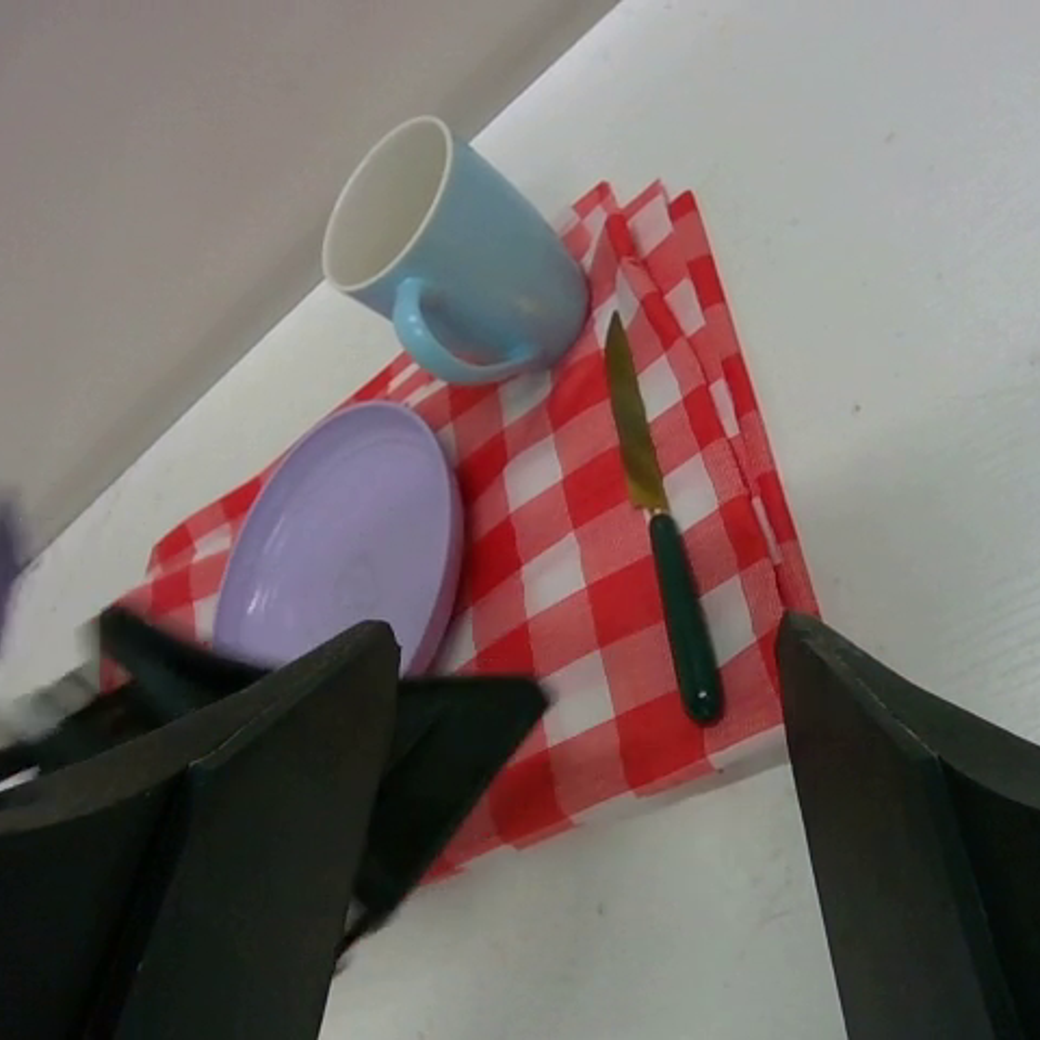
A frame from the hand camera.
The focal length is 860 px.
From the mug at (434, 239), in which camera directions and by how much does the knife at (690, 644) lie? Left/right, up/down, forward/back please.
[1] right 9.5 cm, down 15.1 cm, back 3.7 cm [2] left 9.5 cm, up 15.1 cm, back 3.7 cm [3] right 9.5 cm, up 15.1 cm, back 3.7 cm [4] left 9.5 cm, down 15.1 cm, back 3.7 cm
[1] right 9.5 cm, down 15.1 cm, back 3.7 cm
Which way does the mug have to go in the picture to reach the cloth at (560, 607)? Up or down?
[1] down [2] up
[1] down
